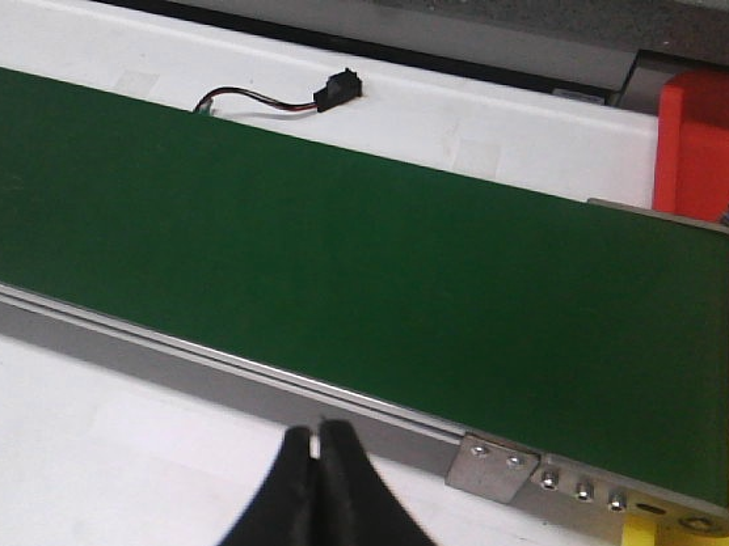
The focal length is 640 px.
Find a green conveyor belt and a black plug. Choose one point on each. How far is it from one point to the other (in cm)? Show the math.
Green conveyor belt: pixel (560, 326), depth: about 31.5 cm
Black plug: pixel (341, 88), depth: about 49.9 cm
Gap across the image: about 20.2 cm
Depth gap = 49.9 - 31.5 = 18.4 cm
Straight-line distance = sqrt(gap across the image^2 + depth gap^2) = sqrt(20.2^2 + 18.4^2) = 27.3 cm
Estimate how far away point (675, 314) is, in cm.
31.7
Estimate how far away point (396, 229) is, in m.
0.350
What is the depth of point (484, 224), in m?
0.350
